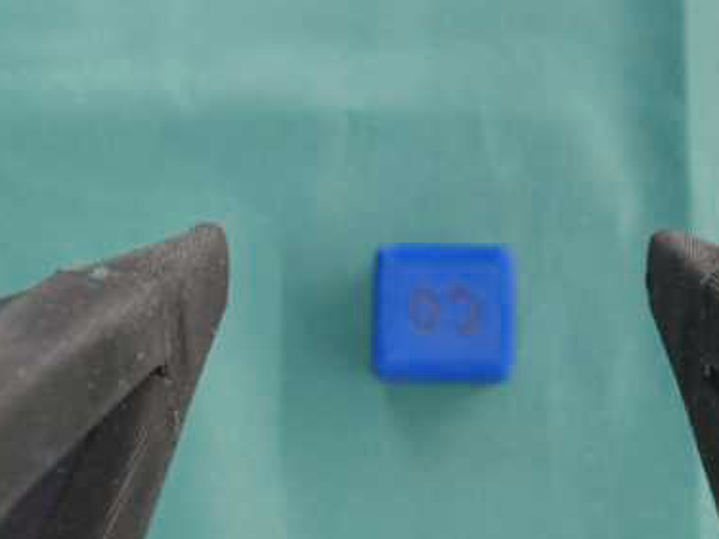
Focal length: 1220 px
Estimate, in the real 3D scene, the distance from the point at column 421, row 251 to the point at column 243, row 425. Approximately 0.082 meters
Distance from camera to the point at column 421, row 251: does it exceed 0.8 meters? No
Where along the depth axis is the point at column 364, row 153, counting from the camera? Approximately 0.395 meters
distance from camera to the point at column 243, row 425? Approximately 0.382 meters
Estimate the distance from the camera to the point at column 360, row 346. Approximately 0.386 meters
